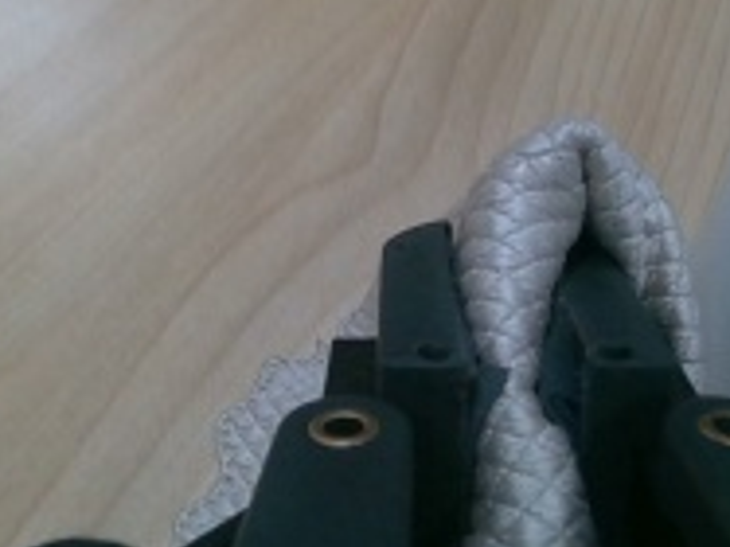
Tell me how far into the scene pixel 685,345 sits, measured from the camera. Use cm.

9.5 cm.

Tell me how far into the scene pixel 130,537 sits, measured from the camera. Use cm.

13.8 cm.

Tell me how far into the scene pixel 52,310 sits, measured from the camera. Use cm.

16.4 cm.

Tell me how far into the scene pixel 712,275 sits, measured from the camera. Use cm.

16.9 cm.

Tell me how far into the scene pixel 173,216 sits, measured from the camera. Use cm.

17.7 cm.

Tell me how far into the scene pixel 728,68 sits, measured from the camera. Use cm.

20.0 cm.

